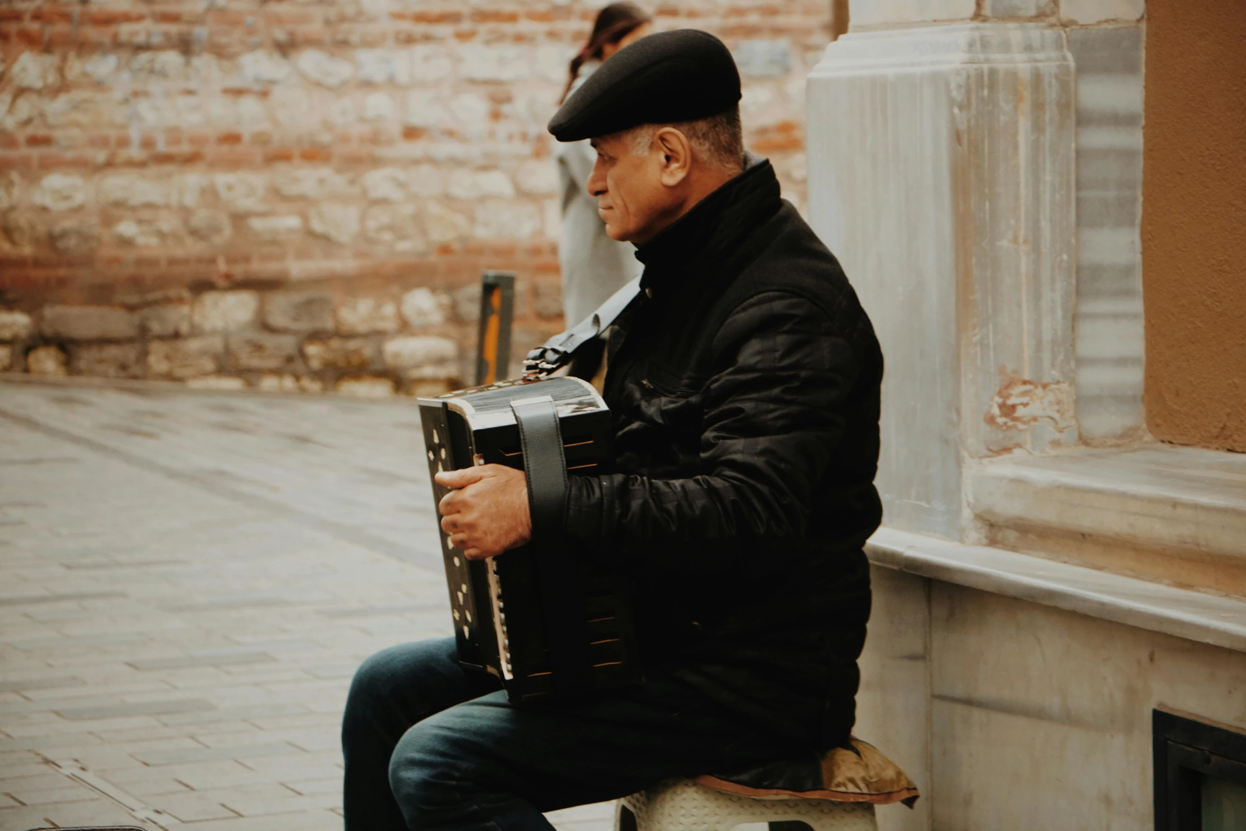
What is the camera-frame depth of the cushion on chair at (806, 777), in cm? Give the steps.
Edges: (694, 778), (918, 790)
Real size parallel to the image plane ≈ 34.8 cm
Size in pixels = √((918 − 694)² + (790 − 778)²) = 224 px
Focal length ≈ 3280 px
Depth = focal length × real size / size in pixels = 3280 × 34.8 / 224 = 509.6 cm
